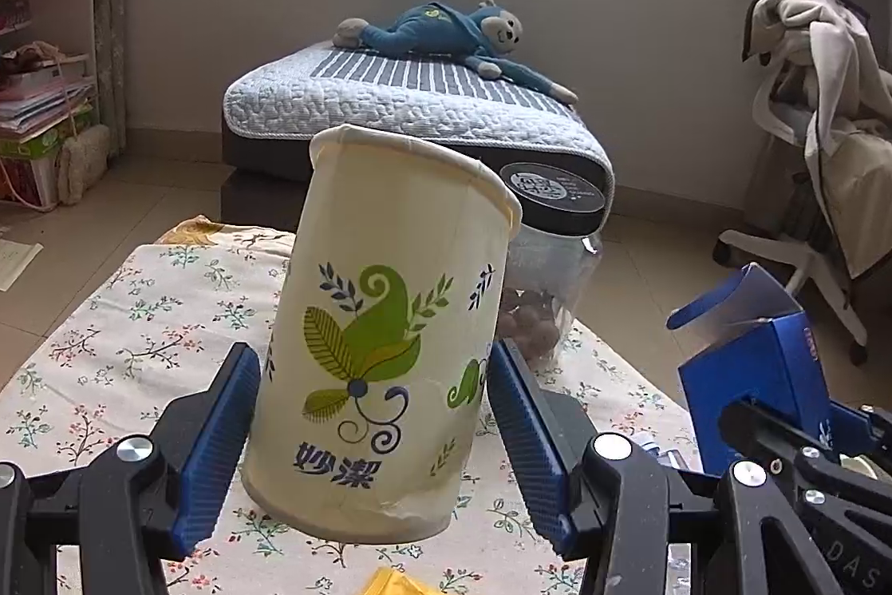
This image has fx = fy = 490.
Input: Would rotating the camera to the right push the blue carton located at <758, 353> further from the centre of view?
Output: No
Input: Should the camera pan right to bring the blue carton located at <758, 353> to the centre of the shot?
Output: Yes
